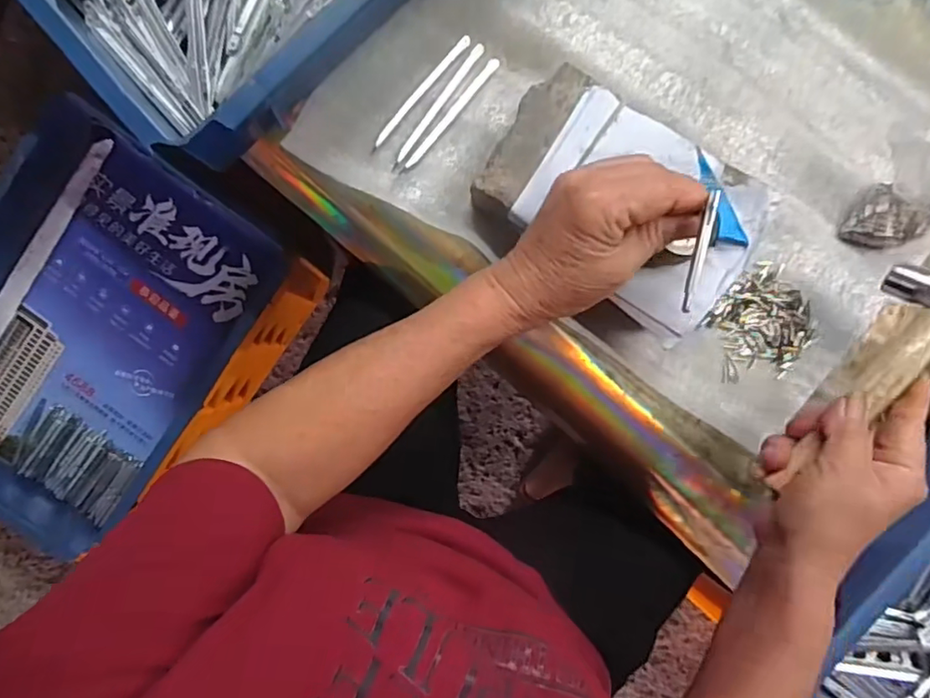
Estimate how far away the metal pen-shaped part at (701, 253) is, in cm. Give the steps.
Opposite edges: (717, 186), (682, 312)
Actual size: about 6.6 cm
Apparent size = sqrt((717 - 682)^2 + (312 - 186)^2) = 131 px
Focal length: about 570 px
Depth = focal length * actual size / apparent size = 570 * 6.6 / 131 = 28.7 cm
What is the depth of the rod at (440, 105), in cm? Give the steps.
Opposite edges: (481, 44), (396, 164)
Actual size: about 9.7 cm
Apparent size = sqrt((481 - 396)^2 + (164 - 44)^2) = 147 px
Depth = focal length * actual size / apparent size = 570 * 9.7 / 147 = 37.6 cm
